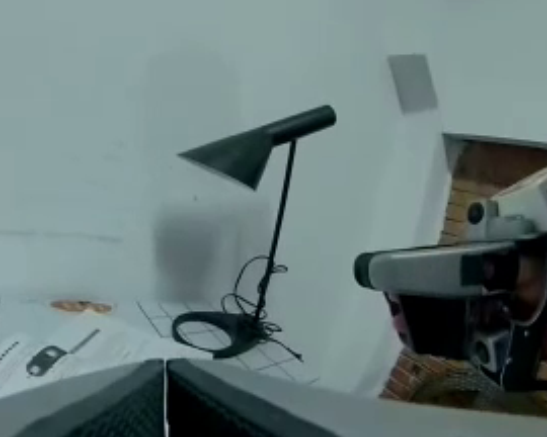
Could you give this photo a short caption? Desk lamp seen from a gripper camera
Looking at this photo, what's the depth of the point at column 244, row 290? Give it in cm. 86.7
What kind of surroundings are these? It's a mostly plain white area with pale walls, and some brick-like brown surface shows at the right.
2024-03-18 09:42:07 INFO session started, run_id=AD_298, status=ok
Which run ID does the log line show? AD_298
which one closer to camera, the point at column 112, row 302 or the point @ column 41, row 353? point @ column 41, row 353
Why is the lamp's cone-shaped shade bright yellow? The shade isn't yellow; it's a dark, nearly black colour.
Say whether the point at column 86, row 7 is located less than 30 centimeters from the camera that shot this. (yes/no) No
